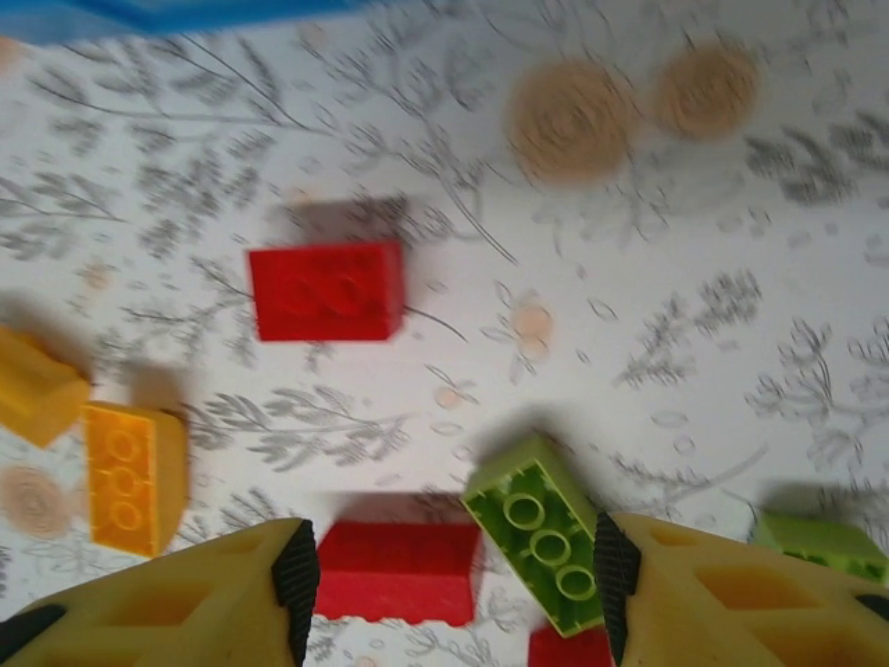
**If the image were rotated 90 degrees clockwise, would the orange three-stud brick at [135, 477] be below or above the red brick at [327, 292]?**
above

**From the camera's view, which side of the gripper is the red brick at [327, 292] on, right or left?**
left

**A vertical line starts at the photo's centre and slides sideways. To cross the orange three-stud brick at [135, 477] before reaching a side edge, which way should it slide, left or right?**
left

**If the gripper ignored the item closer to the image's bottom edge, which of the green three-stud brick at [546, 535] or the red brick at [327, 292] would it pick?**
the red brick

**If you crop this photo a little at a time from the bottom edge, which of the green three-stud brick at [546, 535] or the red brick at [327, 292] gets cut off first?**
the green three-stud brick

